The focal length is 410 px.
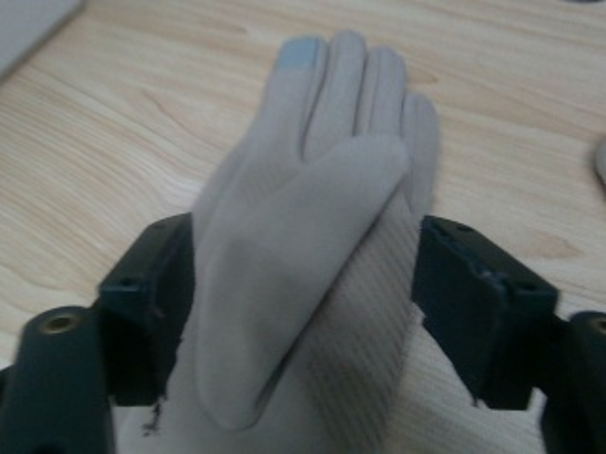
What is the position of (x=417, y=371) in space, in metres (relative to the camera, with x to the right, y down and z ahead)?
(0.034, 0.044, 0.128)

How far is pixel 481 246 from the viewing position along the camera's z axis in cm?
8.4

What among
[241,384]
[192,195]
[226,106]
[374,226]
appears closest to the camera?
[241,384]

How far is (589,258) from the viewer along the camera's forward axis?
15.1 centimetres

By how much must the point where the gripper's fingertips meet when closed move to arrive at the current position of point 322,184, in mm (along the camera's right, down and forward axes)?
(8, -20, 17)

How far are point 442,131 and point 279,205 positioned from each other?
0.293ft

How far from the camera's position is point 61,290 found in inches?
5.65

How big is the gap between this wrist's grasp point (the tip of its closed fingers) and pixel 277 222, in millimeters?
15

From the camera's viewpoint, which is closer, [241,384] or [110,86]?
[241,384]

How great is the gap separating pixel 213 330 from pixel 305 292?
0.090 feet

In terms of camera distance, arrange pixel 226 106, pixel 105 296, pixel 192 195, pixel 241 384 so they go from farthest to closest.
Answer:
pixel 226 106, pixel 192 195, pixel 241 384, pixel 105 296

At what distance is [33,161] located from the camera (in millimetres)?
171

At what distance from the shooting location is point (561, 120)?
0.181 meters

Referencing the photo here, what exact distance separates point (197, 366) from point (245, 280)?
2.6 centimetres

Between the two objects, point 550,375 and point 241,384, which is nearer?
point 550,375

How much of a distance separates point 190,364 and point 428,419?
0.237 ft

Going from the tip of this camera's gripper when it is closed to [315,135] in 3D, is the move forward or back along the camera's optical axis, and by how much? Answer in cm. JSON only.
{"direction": "forward", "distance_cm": 4.5}

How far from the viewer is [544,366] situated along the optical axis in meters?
0.071

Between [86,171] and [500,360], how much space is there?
0.545 feet

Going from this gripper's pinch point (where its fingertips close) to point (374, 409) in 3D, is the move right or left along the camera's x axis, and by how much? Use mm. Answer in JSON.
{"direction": "right", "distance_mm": 19}

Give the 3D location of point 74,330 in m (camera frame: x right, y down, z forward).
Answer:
(-0.036, 0.016, 0.062)

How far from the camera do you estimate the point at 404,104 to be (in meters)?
0.169

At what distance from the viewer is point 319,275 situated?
0.370ft

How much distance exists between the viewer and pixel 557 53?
0.200m

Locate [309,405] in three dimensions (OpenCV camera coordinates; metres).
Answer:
(0.001, 0.043, 0.099)

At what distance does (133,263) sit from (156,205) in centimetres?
9.5

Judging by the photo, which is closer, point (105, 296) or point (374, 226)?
point (105, 296)
